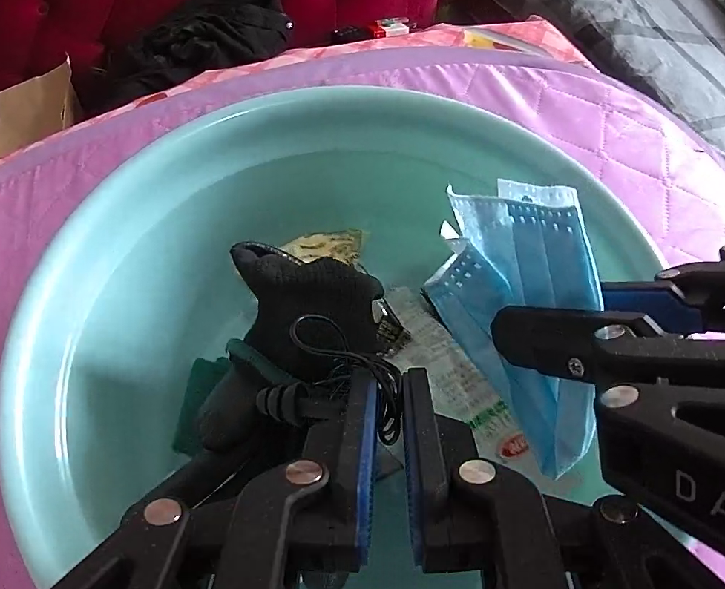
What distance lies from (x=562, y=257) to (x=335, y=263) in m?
0.078

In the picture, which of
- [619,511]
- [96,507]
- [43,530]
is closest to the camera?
[619,511]

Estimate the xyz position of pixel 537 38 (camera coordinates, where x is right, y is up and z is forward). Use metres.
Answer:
(0.185, 0.271, 0.405)

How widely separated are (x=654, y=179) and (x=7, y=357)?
1.333 ft

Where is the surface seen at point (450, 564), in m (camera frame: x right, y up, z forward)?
(0.015, -0.048, 0.069)

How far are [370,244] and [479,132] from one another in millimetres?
83

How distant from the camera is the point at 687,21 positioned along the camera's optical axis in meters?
0.887

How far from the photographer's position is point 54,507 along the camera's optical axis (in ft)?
0.401

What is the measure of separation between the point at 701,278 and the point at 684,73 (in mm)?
1001

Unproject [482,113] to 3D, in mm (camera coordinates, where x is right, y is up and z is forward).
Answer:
(54, 81, 189)

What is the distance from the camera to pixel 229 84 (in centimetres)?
32.6

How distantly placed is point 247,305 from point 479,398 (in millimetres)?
126

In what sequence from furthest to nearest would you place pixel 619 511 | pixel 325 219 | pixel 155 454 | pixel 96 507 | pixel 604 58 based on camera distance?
pixel 604 58, pixel 325 219, pixel 155 454, pixel 96 507, pixel 619 511

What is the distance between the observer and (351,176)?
0.216 meters

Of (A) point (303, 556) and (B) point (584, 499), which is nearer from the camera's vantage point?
(A) point (303, 556)

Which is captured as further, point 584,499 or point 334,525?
point 584,499

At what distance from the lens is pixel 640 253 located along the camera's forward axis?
0.163 metres

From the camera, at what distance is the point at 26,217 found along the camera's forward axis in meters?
0.263

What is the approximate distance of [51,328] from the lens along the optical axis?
150mm

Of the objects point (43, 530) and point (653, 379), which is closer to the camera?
point (653, 379)

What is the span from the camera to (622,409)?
0.066 metres

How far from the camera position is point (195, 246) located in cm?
20.6

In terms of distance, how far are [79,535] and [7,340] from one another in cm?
7.8
